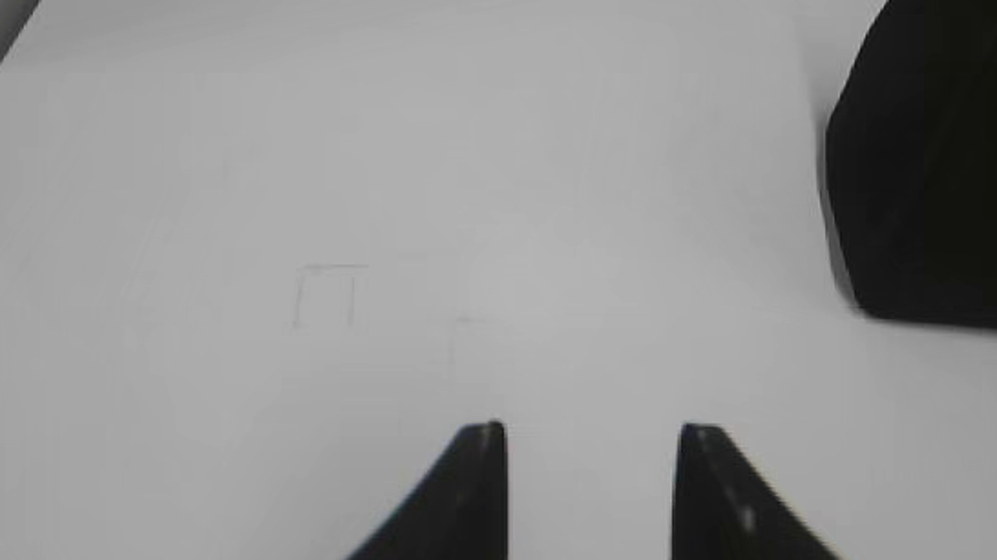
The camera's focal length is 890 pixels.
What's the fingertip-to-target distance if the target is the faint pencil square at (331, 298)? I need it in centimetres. 33.4 cm
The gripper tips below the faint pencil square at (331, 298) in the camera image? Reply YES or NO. YES
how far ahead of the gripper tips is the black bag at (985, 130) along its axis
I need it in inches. 9.2 in
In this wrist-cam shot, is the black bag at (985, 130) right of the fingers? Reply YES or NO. YES
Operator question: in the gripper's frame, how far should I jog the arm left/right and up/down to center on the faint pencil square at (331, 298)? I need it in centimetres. left: 12.3 cm, down: 9.9 cm
